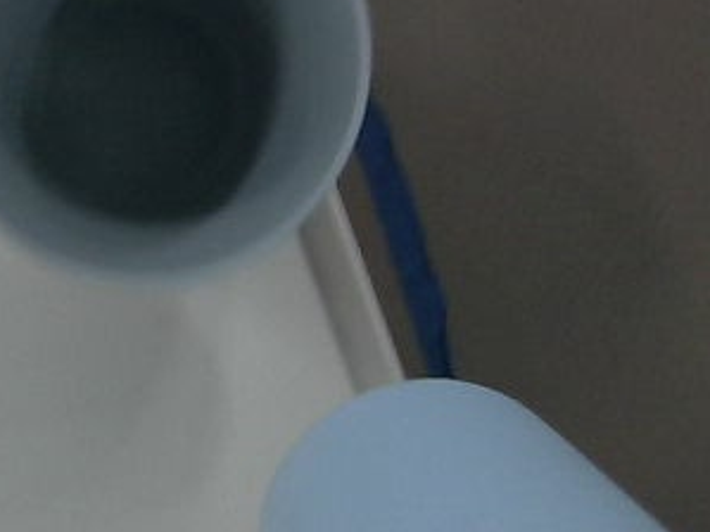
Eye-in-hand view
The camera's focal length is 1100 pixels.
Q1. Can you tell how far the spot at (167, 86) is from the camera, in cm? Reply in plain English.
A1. From the look of it, the spot at (167, 86) is 25.5 cm from the camera.

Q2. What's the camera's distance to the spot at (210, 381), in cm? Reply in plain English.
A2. In this image, the depth of the spot at (210, 381) is roughly 26.6 cm.

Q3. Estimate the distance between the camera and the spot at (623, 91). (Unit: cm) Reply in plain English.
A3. The distance between the lens and the spot at (623, 91) is 28.2 cm.

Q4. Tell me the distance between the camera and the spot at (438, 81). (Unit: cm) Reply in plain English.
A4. From where the picture was taken, the spot at (438, 81) is about 27.2 cm away.

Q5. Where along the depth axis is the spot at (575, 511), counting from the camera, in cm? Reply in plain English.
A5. Measured from the camera, the spot at (575, 511) is 16.1 cm away.

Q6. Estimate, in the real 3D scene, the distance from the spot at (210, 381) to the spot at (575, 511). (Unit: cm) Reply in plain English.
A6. The segment joining the spot at (210, 381) and the spot at (575, 511) has a length of 12.3 cm.

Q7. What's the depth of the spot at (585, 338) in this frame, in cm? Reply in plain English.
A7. The spot at (585, 338) sits 28.6 cm from the camera.

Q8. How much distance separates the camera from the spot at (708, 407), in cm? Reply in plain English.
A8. The distance between the lens and the spot at (708, 407) is 29.5 cm.

